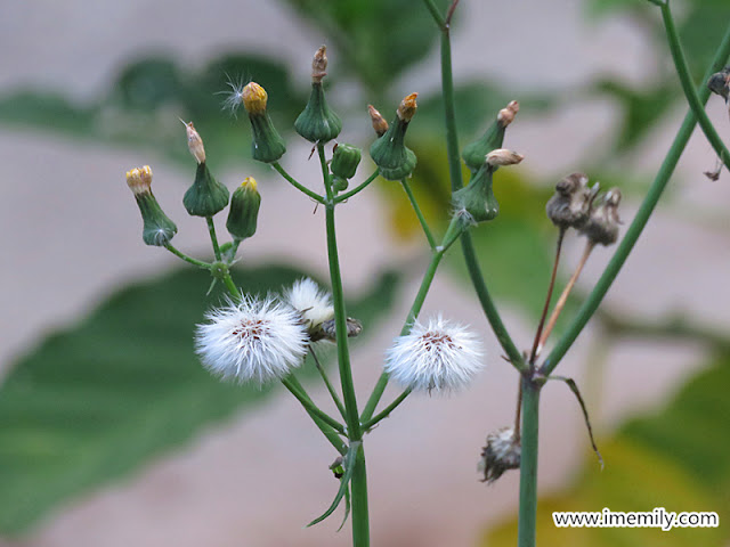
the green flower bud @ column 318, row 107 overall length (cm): 1.3
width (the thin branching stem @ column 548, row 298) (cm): 0.1
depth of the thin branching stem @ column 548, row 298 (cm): 21.3
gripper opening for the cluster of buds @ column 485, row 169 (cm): 0.8
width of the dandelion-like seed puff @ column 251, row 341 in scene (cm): 1.5
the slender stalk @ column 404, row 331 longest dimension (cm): 2.7
